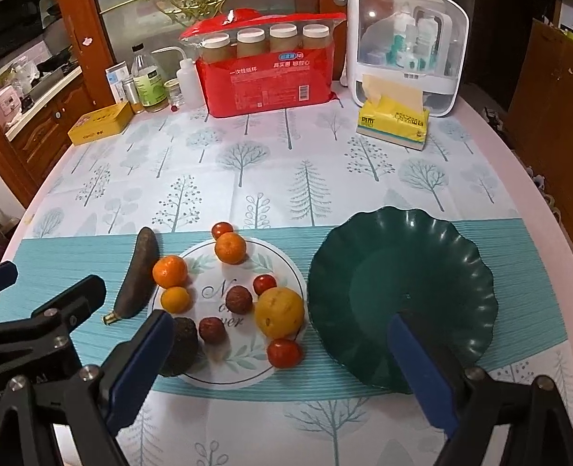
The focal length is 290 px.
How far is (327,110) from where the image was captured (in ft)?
1.950

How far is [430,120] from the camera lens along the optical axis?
562 millimetres

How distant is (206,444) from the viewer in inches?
9.14

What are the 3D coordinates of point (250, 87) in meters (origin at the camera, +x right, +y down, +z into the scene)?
(-0.074, -0.304, 0.543)

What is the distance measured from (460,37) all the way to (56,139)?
1896 millimetres

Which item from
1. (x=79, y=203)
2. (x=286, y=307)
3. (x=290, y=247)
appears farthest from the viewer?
(x=79, y=203)

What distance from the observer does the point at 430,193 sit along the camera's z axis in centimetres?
42.5

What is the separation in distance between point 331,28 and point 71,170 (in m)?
0.681

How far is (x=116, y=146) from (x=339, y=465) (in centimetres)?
73.9

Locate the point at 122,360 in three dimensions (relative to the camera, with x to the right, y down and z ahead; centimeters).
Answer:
(-5.4, 4.2, 7.6)

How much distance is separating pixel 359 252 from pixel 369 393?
0.174 meters

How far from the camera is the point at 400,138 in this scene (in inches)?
19.34

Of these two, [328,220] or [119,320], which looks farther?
[328,220]

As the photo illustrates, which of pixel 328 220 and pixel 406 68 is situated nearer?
pixel 328 220

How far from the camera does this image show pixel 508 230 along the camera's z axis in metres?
0.369

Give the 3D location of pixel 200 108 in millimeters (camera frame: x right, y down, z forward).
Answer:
(-214, -312, 645)

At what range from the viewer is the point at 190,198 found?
44.9cm

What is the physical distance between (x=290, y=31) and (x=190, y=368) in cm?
58.5

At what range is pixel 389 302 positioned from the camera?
0.315m

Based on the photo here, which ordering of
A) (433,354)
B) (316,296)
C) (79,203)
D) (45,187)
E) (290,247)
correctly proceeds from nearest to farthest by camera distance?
(433,354) → (316,296) → (290,247) → (79,203) → (45,187)

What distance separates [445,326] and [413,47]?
1.812 feet

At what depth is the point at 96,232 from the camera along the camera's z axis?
1.374 feet

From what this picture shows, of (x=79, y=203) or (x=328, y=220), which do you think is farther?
(x=79, y=203)
